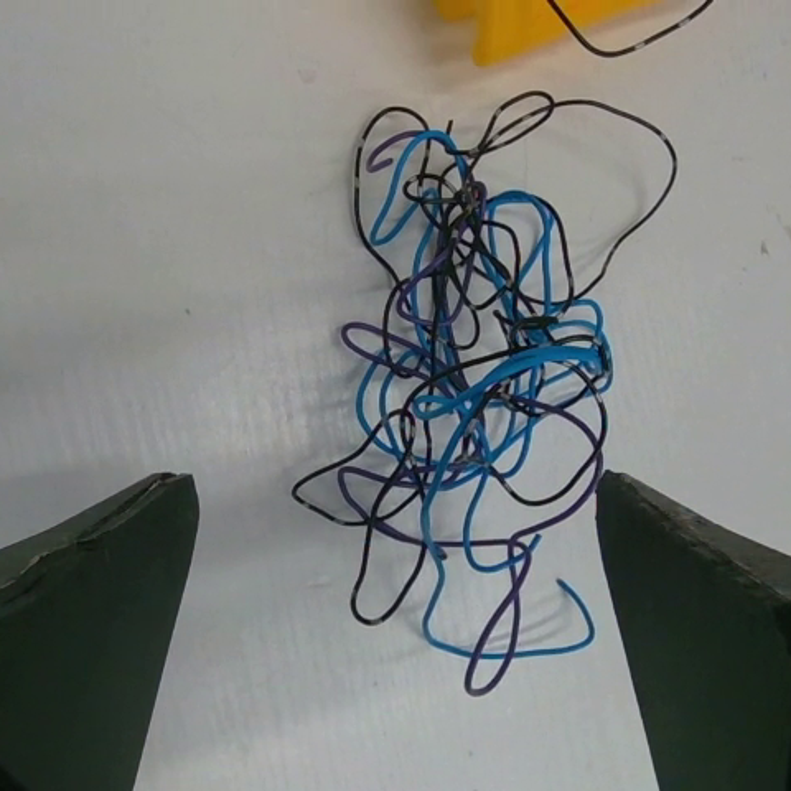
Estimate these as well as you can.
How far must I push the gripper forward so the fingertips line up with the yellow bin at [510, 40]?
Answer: Approximately 14.5 cm.
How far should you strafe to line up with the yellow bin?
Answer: Right 3.4 cm.
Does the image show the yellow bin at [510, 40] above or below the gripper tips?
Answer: Above.
